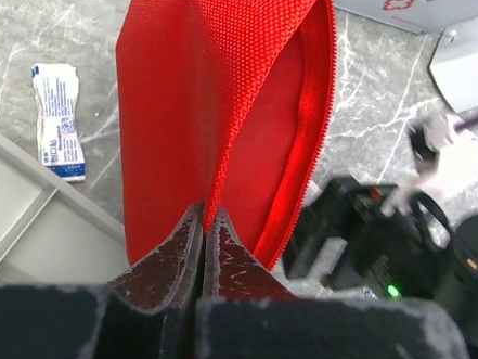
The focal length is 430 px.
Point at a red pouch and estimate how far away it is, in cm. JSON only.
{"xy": [227, 56], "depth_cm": 11.6}
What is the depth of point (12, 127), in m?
0.289
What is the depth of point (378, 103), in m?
0.524
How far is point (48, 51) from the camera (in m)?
0.305
